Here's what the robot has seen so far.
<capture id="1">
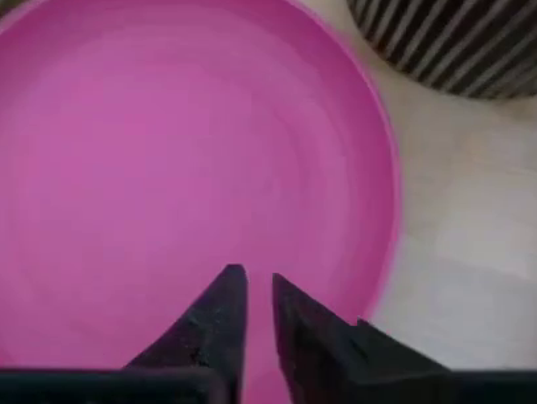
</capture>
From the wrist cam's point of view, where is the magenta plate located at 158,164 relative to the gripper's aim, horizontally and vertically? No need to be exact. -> left: 3 centimeters; up: 1 centimeter
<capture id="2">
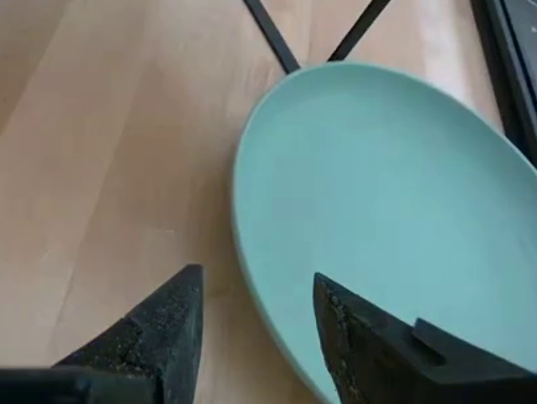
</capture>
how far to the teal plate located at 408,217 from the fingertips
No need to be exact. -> approximately 14 centimeters
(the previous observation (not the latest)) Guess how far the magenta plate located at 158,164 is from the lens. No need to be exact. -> approximately 19 centimeters
